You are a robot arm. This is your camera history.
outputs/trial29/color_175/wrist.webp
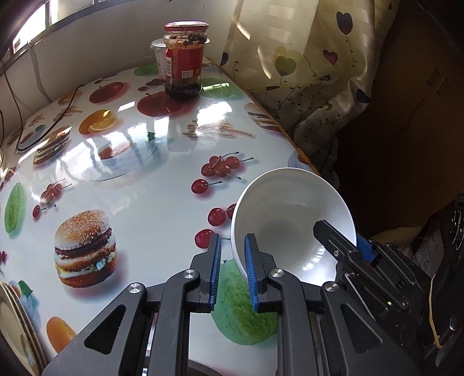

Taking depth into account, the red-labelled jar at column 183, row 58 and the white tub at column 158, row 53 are 10.0 centimetres apart.
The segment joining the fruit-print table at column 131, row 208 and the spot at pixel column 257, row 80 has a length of 39.6 centimetres.
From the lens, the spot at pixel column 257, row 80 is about 36.8 centimetres away.
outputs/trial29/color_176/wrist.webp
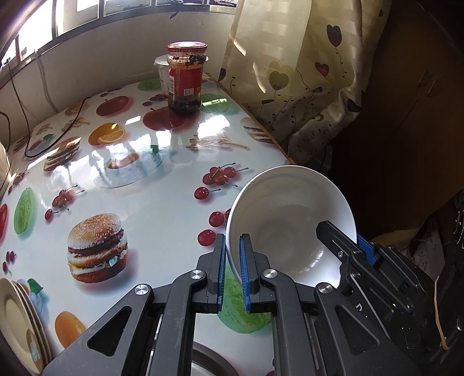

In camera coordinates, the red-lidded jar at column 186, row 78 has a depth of 23.7 centimetres.
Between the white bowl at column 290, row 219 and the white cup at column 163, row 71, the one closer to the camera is the white bowl.
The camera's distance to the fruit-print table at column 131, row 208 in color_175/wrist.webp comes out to 16.5 centimetres.
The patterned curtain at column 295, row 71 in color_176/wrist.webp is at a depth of 35.3 centimetres.
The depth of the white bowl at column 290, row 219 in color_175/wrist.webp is 15.8 centimetres.
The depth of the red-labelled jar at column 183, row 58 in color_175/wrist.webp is 19.5 centimetres.
